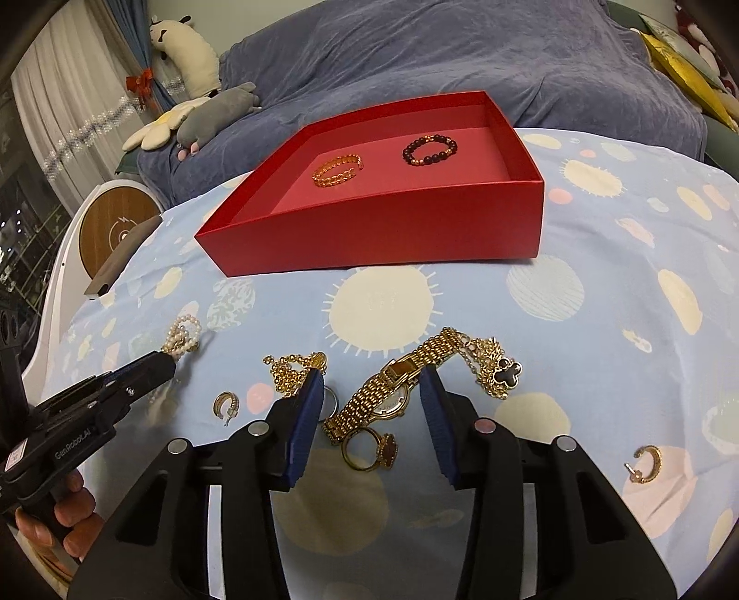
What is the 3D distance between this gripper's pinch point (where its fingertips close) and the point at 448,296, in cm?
6.1

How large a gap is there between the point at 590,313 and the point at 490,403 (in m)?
0.075

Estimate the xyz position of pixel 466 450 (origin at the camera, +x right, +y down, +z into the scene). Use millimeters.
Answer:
(27, 42, 68)

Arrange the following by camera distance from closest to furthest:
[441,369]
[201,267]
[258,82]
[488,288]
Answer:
[441,369] → [488,288] → [201,267] → [258,82]

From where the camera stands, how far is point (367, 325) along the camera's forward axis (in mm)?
155

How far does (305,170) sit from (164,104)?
1.692m

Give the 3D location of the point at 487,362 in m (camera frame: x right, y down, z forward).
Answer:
(0.054, 0.029, 0.122)

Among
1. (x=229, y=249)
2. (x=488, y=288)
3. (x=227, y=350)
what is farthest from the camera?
(x=229, y=249)

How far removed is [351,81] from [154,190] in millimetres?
968

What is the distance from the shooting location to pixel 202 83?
114.6 cm

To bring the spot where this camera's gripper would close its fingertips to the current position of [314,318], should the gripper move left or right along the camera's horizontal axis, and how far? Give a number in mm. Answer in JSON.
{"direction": "left", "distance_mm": 34}

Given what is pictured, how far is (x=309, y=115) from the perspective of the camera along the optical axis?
71.2 cm

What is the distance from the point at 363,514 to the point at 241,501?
0.068 m

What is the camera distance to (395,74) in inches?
27.98

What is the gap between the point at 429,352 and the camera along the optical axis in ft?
0.441

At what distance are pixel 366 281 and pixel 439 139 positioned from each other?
21.2 centimetres

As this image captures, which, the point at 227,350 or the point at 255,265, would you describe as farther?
the point at 255,265

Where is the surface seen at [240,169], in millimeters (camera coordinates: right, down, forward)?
(-449, -457, 846)

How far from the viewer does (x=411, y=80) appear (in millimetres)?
617

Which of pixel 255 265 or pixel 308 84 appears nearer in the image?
pixel 255 265

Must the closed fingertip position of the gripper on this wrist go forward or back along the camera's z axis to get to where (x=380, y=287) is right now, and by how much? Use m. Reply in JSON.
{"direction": "forward", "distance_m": 0.040}

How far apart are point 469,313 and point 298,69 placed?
1390 mm

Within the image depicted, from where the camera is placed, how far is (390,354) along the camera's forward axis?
0.459 feet

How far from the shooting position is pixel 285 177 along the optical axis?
0.302 metres

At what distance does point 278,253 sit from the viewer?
18.7 centimetres

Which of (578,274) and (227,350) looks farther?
(227,350)

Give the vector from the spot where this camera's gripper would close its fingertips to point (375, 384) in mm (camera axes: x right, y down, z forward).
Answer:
(2, 4, 2)
